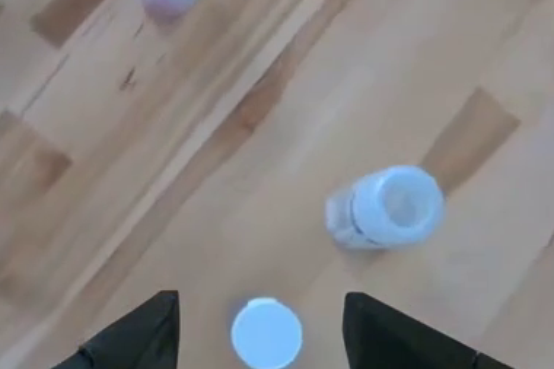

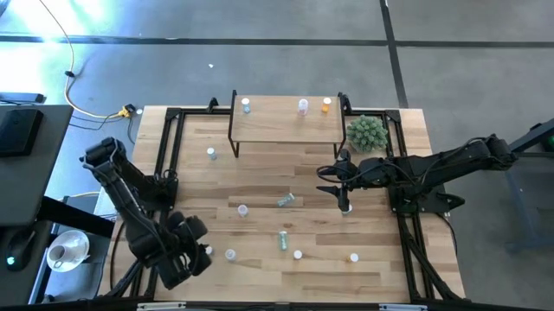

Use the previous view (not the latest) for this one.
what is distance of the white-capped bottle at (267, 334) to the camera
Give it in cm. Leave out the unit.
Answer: 18.6
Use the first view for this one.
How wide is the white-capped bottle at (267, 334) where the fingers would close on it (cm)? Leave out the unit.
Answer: 2.9
